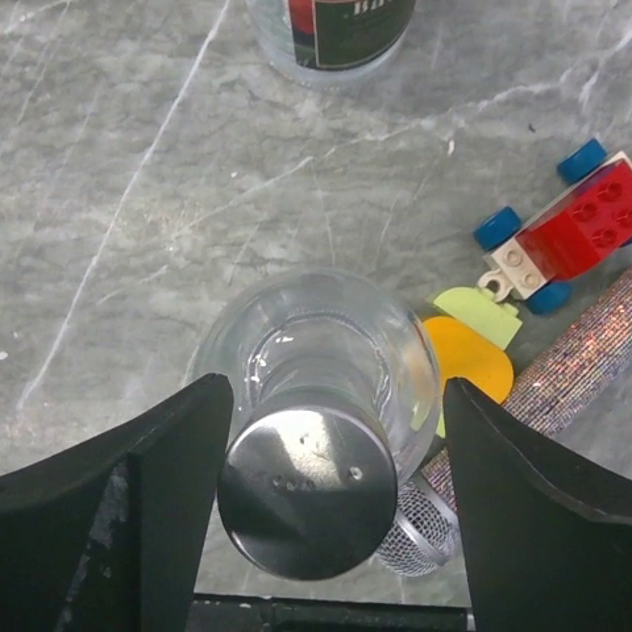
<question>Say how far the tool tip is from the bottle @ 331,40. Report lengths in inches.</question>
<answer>Close to 7.4in.</answer>
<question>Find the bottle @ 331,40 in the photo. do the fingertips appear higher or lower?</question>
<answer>The fingertips are lower in the photo.</answer>
